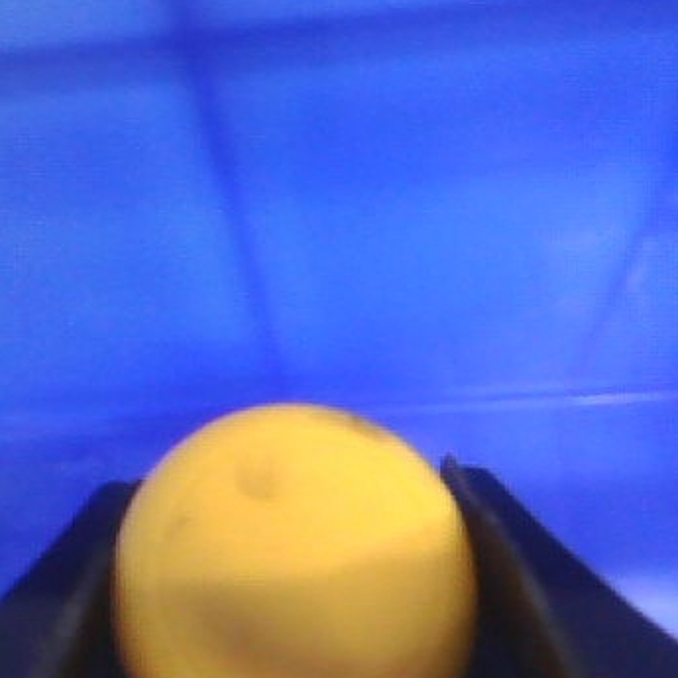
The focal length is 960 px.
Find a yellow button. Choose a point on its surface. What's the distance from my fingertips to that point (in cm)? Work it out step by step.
Where the fingertips would meet: at (300, 549), depth ≈ 11.7 cm
Yellow button: at (295, 590), depth ≈ 9.6 cm
Forward = object depth − fingertip depth = 9.6 − 11.7 = -2.1 cm
Right of the fingertips ≈ -0.1 cm
Down from the fingertips ≈ -0.2 cm
Straight-line distance = √(forward² + right² + down²) = √((-2.1)² + (-0.1)² + (-0.2)²) = 2.1 cm
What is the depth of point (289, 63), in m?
0.121
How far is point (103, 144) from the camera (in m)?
0.133
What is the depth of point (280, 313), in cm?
17.8
